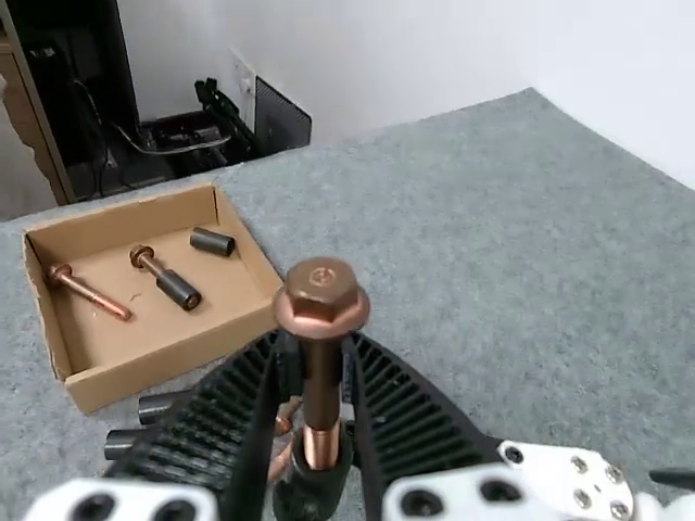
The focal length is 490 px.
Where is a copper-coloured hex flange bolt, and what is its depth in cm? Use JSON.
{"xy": [59, 274], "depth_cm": 40.9}
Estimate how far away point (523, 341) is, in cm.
39.2
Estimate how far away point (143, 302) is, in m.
0.417
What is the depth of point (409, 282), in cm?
43.8
